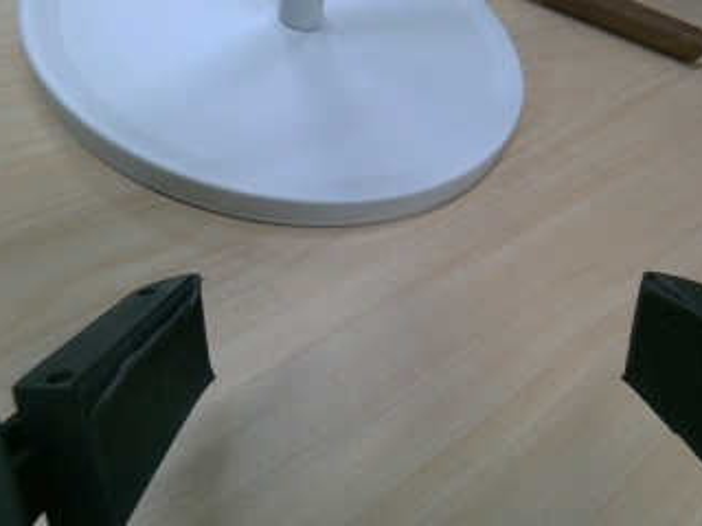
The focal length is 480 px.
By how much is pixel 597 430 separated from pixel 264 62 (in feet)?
0.589

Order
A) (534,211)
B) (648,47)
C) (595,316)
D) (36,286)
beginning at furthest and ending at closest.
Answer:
1. (648,47)
2. (534,211)
3. (595,316)
4. (36,286)

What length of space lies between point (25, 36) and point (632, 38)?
312 millimetres

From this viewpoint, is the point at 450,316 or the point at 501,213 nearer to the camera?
the point at 450,316

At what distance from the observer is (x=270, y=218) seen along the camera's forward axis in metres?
0.161

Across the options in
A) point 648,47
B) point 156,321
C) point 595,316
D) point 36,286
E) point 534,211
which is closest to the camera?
point 156,321

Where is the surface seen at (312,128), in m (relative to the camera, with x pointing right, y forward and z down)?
(-0.014, 0.177, -0.050)

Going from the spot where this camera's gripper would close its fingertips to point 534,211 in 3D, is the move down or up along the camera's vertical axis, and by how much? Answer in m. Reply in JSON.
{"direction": "up", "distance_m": 0.028}

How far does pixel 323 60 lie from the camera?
0.199 meters

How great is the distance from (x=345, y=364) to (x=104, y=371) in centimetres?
8.5

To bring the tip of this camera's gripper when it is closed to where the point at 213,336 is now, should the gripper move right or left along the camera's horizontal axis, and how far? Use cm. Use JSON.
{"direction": "left", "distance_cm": 5.4}

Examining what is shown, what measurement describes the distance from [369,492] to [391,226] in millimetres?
88

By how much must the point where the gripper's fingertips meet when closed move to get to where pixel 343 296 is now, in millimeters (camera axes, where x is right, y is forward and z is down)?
(-17, 40, 3)

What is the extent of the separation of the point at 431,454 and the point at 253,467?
0.048 meters

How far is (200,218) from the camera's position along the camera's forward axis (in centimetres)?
15.9

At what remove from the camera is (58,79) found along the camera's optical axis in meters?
0.165

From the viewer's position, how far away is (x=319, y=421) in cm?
13.1

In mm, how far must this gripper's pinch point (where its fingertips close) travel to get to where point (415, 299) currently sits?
45

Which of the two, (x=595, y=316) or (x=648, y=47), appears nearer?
(x=595, y=316)

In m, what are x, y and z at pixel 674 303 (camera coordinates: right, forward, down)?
(0.056, 0.080, 0.007)

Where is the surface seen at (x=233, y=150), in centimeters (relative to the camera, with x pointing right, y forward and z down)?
(-4.0, 16.4, -3.9)

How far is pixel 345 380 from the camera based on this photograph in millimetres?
139

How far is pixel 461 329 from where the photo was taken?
155 millimetres

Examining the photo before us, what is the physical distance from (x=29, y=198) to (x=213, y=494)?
0.353ft

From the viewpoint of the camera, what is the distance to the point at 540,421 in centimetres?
14.2

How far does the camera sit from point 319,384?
137mm
